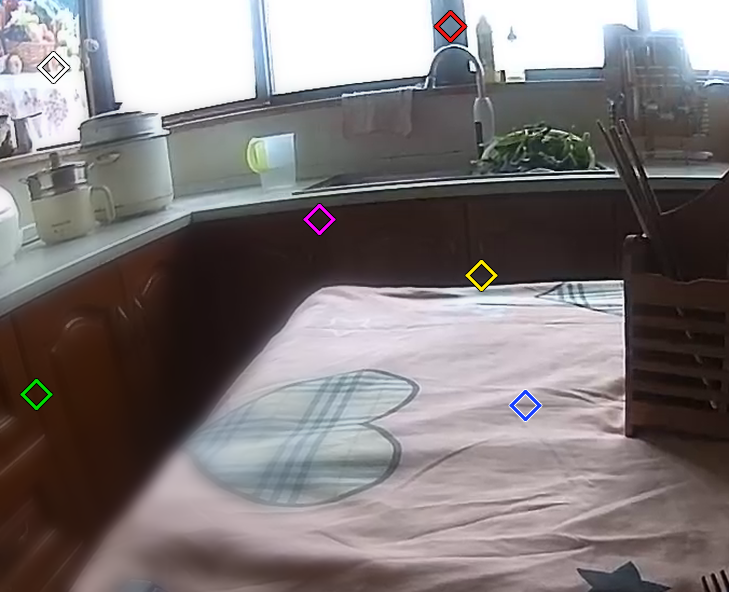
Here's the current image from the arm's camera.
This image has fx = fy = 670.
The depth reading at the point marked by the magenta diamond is 5.4 feet.
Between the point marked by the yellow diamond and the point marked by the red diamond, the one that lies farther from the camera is the point marked by the red diamond.
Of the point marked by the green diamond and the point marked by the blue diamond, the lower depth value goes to the point marked by the blue diamond.
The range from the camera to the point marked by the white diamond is 7.1 feet.
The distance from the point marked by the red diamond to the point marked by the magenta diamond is 3.3 feet.
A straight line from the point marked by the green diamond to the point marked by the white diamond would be 5.1 feet long.
